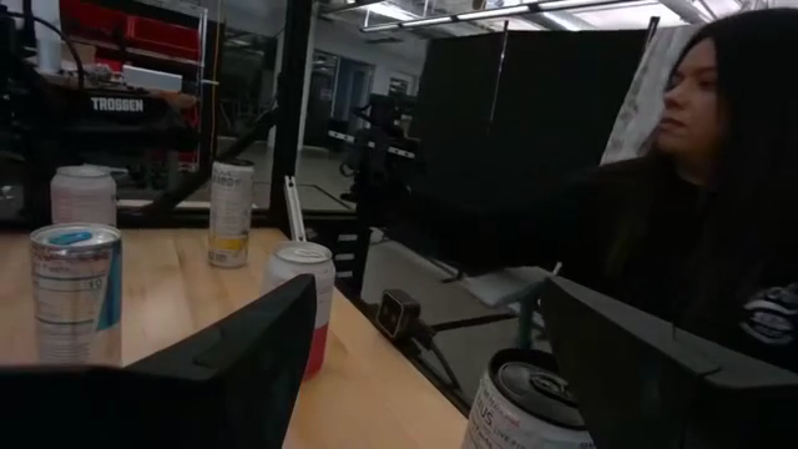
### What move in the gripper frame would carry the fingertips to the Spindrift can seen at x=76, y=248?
left 24.0 centimeters, down 5.4 centimeters, forward 16.2 centimeters

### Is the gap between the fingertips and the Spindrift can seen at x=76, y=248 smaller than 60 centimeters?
yes

